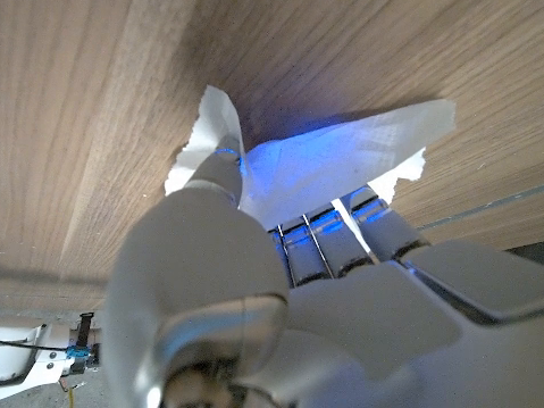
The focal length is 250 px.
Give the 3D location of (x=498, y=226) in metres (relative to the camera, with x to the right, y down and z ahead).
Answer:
(0.230, 0.022, 0.282)

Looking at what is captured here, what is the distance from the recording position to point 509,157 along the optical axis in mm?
177

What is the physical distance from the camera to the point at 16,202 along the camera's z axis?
167mm

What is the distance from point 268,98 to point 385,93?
0.054 meters

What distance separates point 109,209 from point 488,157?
0.266 m

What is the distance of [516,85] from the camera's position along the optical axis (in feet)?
0.424

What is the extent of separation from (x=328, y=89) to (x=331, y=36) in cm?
2.2

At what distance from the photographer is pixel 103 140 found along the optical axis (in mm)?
128

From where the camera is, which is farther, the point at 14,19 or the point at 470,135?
the point at 470,135

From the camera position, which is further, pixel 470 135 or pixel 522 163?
pixel 522 163

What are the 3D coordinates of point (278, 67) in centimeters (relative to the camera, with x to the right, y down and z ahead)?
(0.2, -5.1, 10.6)

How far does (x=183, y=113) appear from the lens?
11.9 cm

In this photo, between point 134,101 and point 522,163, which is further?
point 522,163

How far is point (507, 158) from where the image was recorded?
178 mm

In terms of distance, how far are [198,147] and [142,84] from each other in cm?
4.0

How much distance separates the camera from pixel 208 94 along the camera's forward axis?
0.369 ft

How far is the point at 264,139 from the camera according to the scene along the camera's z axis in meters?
0.135
